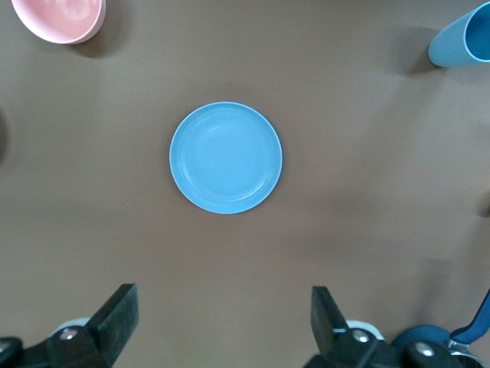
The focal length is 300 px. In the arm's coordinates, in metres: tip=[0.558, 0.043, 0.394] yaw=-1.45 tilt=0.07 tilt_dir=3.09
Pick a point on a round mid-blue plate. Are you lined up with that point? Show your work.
Round mid-blue plate: at (225, 147)
Spot straight below the gripper: (241, 178)
Gap right in the image ≈ -0.027 m
Gap up in the image ≈ 0.056 m
Image right, in the arm's axes = (cos(yaw), sin(yaw)) = (cos(-1.45), sin(-1.45)) = (0.121, -0.993)
Image up, in the arm's axes = (-sin(yaw), cos(yaw)) = (0.993, 0.121)
Move = gap right × image right + gap up × image up = -0.027 × (0.121, -0.993) + 0.056 × (0.993, 0.121) = (0.052, 0.034) m
Target = tip + move = (0.558, 0.043) + (0.052, 0.034) = (0.610, 0.077) m
Distance to move = √(0.052² + 0.034²) = 0.062 m
Lined up (within 0.02 m)? 0.062 ≥ 0.02, so no
